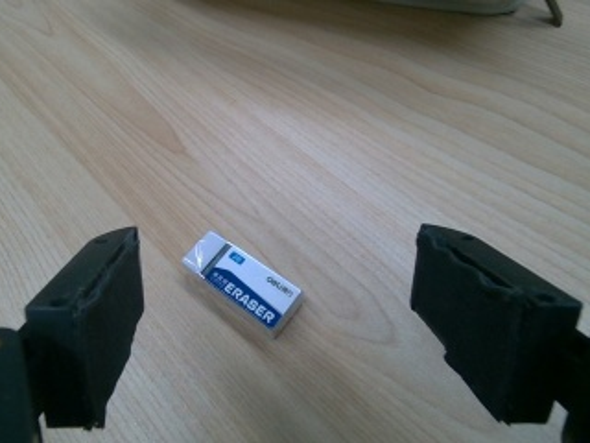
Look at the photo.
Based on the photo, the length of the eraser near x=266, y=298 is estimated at 0.042 m.
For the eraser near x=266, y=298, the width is 0.017 m.
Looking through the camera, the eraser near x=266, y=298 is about 0.136 m away.
